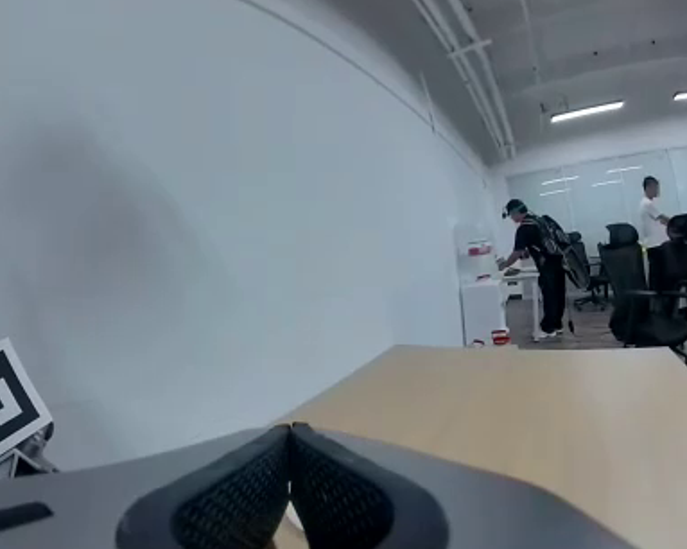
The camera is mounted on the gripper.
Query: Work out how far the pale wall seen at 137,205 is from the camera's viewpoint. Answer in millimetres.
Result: 411 mm from the camera.
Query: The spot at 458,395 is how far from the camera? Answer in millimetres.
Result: 641 mm or so.
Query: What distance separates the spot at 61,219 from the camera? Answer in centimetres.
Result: It's 30.1 cm away.
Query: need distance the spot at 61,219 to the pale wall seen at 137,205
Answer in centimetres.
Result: Somewhere around 14.0 cm.
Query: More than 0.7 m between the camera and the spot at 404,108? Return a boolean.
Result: True
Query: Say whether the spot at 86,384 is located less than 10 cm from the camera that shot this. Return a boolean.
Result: False
